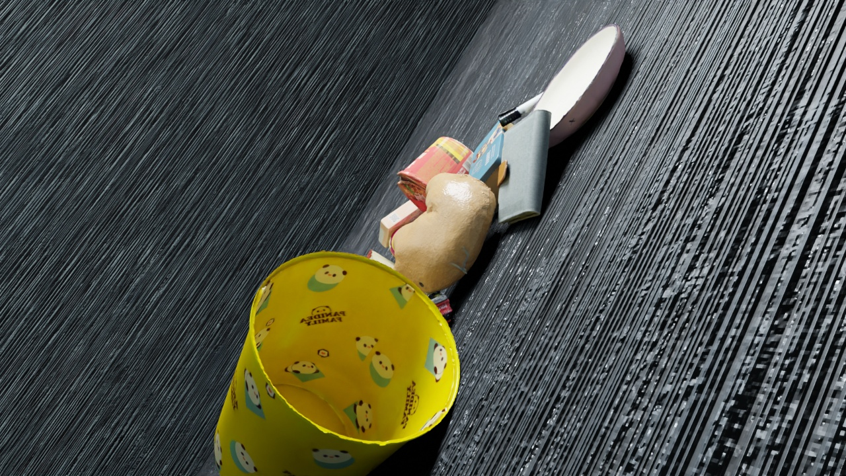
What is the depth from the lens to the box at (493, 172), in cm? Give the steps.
Edges: (511, 123), (497, 207)
True size across the line of sight ≈ 13.0 cm
Size in pixels = √((511 - 497)² + (207 - 123)²) = 85 px
Focal length ≈ 610 px
Distance = focal length · true size / size in pixels = 610 · 13.0 / 85 = 93.3 cm
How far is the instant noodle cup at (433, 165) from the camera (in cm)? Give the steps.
Edges: (406, 196), (463, 144)
True size across the line of sight ≈ 13.9 cm
Size in pixels = √((463 - 406)² + (196 - 144)²) = 77 px
Distance = focal length · true size / size in pixels = 610 · 13.9 / 77 = 110.1 cm
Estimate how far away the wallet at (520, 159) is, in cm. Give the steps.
Edges: (529, 113), (516, 221)
True size across the line of sight ≈ 13.9 cm
Size in pixels = √((529 - 516)² + (221 - 113)²) = 109 px
Distance = focal length · true size / size in pixels = 610 · 13.9 / 109 = 77.8 cm
